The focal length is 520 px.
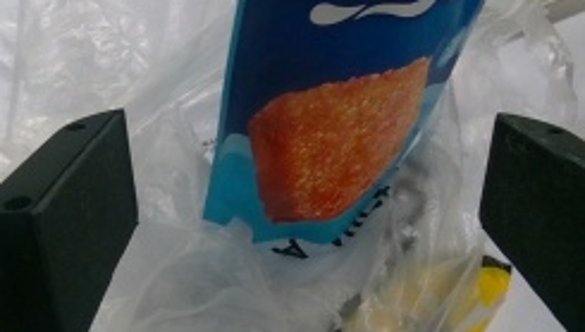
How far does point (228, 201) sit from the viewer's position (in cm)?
18.3

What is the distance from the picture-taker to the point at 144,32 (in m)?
0.227

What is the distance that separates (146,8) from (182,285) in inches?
4.88

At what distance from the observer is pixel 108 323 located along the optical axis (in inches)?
7.50

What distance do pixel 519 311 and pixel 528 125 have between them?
0.572ft

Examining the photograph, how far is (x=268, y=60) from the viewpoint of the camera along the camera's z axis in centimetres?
14.0

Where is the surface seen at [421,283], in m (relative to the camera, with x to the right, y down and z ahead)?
(0.059, 0.053, 0.239)

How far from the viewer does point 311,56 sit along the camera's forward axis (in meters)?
0.146

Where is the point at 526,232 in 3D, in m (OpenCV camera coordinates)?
(0.043, 0.012, 0.097)

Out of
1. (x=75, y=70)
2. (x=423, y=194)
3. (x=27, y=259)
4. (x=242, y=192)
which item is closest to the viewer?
(x=27, y=259)

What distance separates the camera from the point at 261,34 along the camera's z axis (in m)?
0.132

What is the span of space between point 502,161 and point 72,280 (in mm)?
81

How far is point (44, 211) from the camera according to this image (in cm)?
7.1

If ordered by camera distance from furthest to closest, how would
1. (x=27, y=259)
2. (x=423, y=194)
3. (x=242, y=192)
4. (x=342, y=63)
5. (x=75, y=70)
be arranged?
(x=423, y=194) > (x=75, y=70) > (x=242, y=192) > (x=342, y=63) > (x=27, y=259)

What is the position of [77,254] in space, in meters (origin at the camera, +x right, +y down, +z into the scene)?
(-0.034, 0.014, 0.081)

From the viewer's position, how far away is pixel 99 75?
0.720ft

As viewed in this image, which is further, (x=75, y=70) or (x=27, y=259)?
(x=75, y=70)

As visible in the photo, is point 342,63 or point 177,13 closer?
point 342,63

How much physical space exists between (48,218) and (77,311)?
0.059ft

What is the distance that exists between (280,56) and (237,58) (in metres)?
0.013

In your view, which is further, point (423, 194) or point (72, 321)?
point (423, 194)

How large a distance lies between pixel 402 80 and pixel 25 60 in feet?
0.523

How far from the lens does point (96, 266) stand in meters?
0.088
